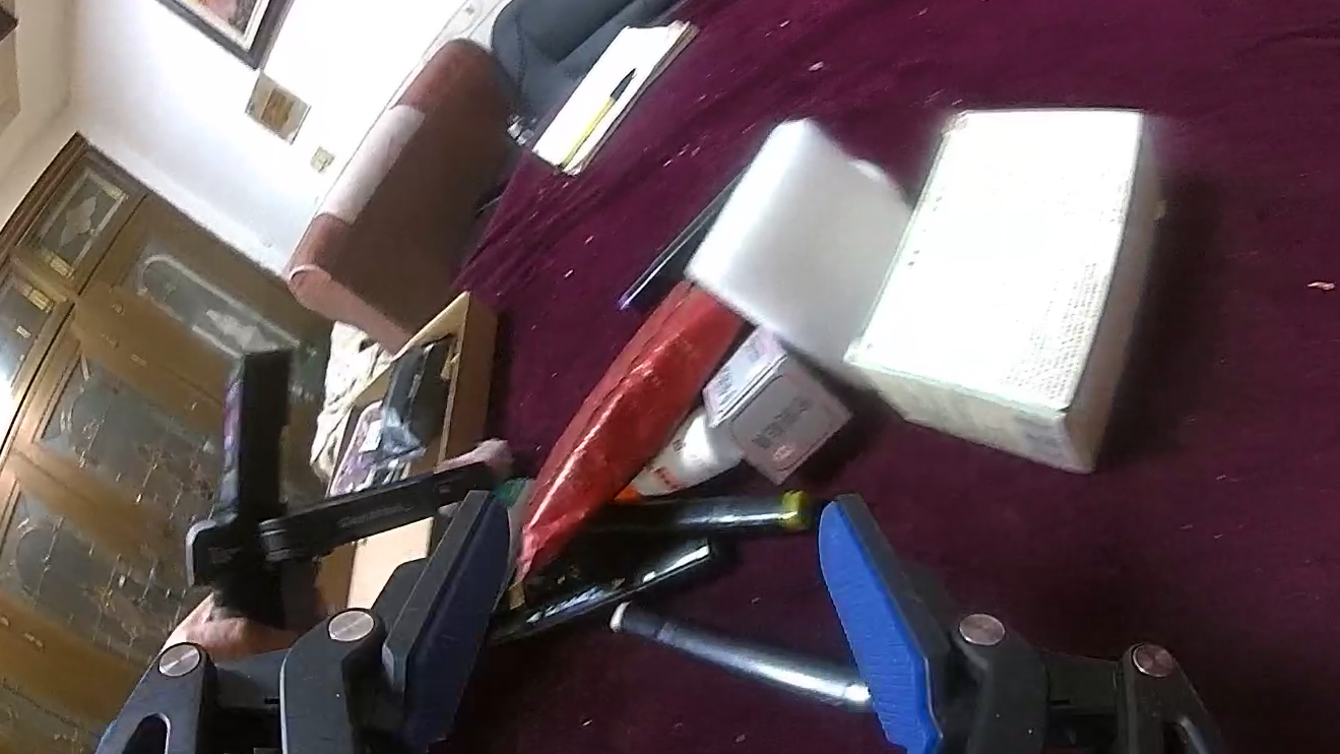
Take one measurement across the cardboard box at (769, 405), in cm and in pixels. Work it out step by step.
Actual span ≈ 3.4 cm
Edges: (734, 440), (808, 369)
Span in the image = √((808 - 734)² + (440 - 369)²) = 103 px
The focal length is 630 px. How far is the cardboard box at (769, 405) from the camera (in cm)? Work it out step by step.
Distance = focal length · actual span / span in the image = 630 · 3.4 / 103 = 20.8 cm
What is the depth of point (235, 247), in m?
2.885
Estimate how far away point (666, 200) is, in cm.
41.7
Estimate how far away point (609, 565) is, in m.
0.253
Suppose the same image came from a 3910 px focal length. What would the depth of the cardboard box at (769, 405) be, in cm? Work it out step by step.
Distance = focal length · actual span / span in the image = 3910 · 3.4 / 103 = 129.1 cm
